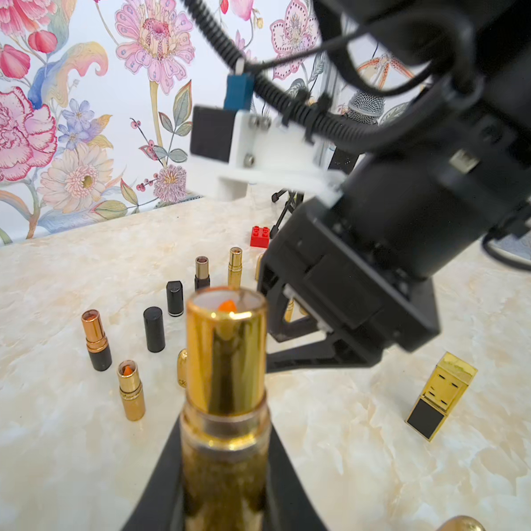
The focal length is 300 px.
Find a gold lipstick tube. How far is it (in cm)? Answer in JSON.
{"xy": [232, 482], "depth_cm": 6.5}
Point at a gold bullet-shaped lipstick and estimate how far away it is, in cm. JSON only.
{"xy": [126, 373], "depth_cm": 24.8}
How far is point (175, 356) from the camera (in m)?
0.33
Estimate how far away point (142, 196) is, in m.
0.65
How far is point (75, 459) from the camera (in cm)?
24.5
